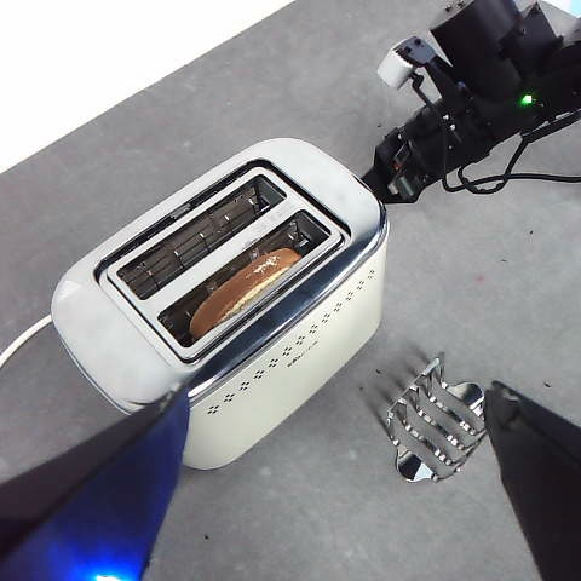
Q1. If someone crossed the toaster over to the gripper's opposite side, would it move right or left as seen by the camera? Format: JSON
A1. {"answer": "right"}

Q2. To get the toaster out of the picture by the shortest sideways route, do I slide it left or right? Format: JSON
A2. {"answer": "left"}

